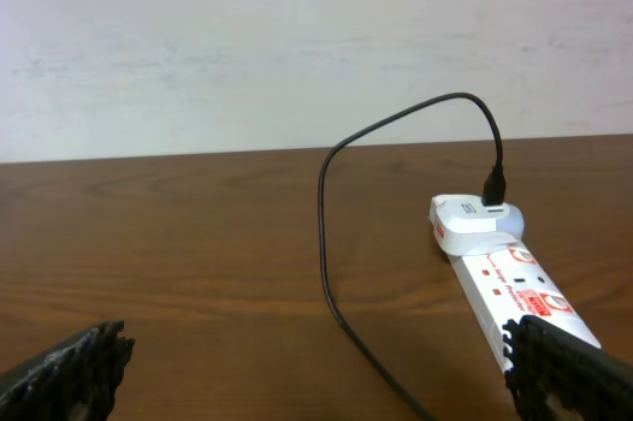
In the gripper's forward direction, the gap from the tips to the white adapter at (510,290) measures 17.7 cm.
With the gripper as reference, the white adapter at (510,290) sits to the right.
